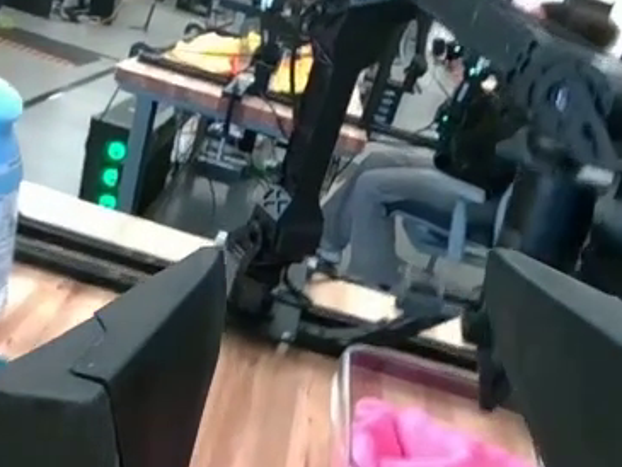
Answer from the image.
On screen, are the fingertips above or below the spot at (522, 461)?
above
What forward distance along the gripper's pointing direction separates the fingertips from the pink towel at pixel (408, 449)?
roughly 273 millimeters
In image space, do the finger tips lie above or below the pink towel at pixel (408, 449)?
above
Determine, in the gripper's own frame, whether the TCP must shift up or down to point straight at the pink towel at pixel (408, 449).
down
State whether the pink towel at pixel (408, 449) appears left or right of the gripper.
right
